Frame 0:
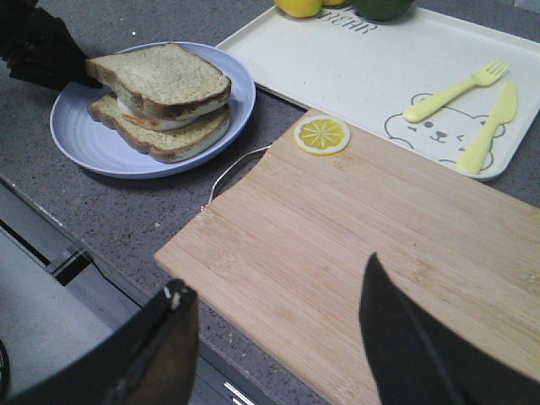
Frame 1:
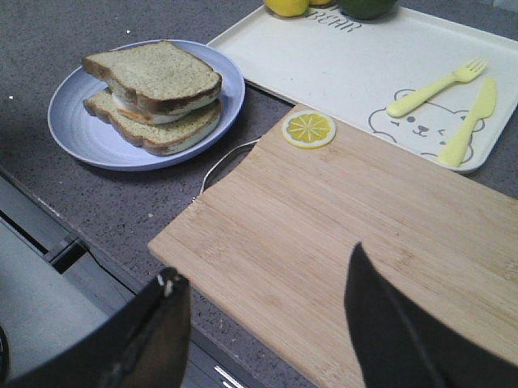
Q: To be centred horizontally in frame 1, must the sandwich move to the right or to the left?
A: right
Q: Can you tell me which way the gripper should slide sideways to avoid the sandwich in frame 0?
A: right
